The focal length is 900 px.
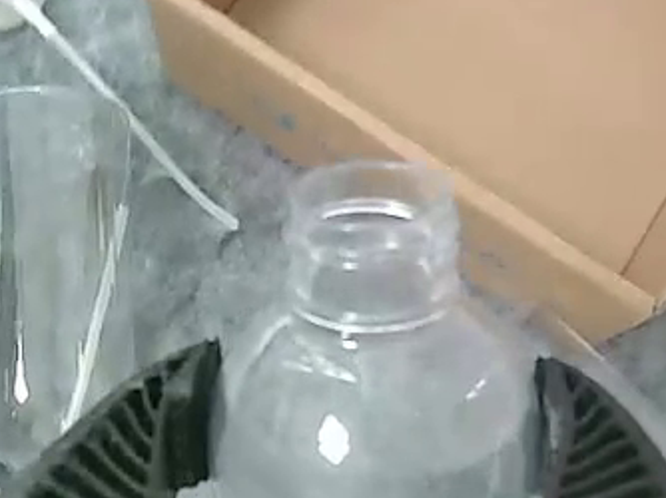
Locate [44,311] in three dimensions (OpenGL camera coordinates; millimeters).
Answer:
(-84, -18, -263)

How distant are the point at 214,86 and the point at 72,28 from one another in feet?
0.213

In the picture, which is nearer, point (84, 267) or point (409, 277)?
point (409, 277)

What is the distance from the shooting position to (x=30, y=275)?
0.268 m

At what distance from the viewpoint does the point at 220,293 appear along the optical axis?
0.272 m

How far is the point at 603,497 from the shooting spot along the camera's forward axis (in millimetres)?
102

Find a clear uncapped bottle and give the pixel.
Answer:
[373,355]

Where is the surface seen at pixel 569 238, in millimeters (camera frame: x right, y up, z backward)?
(74, 3, -282)

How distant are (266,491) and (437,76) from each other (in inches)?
7.99

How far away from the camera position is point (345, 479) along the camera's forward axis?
0.123 meters

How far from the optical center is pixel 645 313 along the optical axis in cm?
21.9

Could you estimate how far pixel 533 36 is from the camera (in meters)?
0.309

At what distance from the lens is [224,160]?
28.8 centimetres

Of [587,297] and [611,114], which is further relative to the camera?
[611,114]

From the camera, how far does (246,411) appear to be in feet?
0.416

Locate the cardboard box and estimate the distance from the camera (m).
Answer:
(549, 12), 0.312 m

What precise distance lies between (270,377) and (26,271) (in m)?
0.163

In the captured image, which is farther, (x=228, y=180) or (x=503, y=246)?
(x=228, y=180)

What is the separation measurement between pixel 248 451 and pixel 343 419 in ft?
0.046
